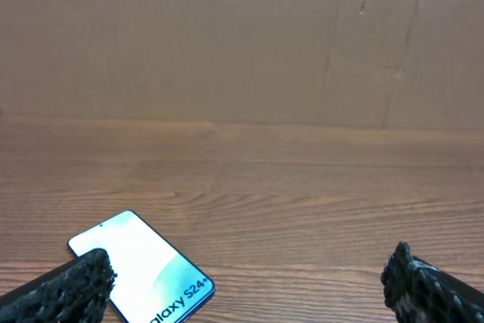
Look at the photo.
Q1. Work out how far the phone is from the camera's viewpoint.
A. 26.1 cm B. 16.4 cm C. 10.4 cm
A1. A

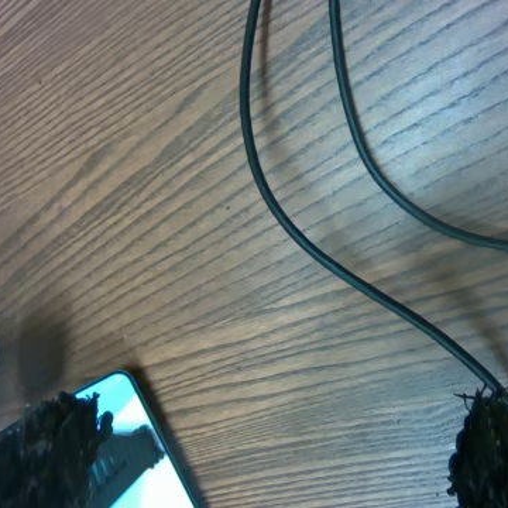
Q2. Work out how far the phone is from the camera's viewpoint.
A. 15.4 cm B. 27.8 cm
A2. B

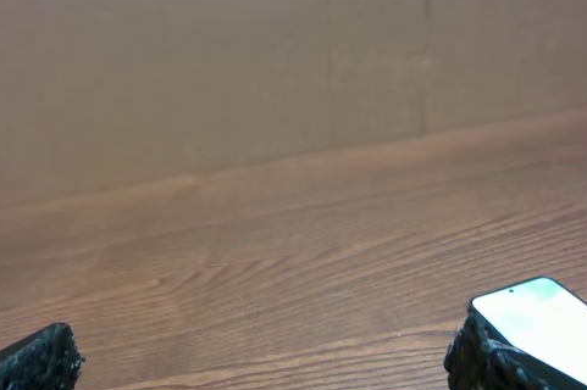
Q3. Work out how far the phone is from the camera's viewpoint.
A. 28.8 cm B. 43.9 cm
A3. A

